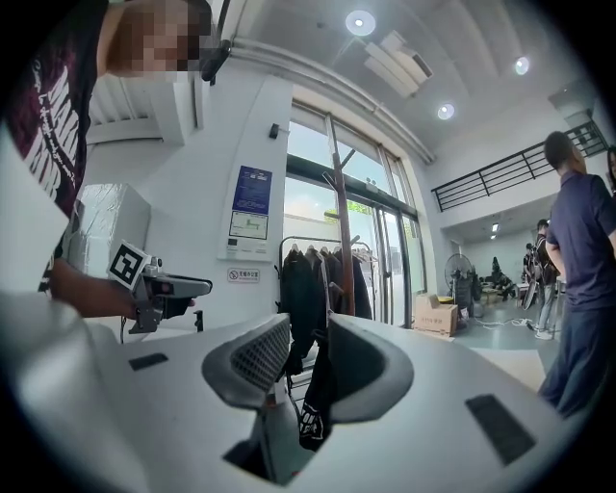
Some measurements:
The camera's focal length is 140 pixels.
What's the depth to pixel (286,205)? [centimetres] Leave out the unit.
169.4
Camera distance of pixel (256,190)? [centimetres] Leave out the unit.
118.3
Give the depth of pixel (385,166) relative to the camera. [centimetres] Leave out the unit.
310.7
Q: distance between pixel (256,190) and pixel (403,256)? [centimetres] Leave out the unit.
281.5
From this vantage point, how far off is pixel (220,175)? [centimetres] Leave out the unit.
108.1
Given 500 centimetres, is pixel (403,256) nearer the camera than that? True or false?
true
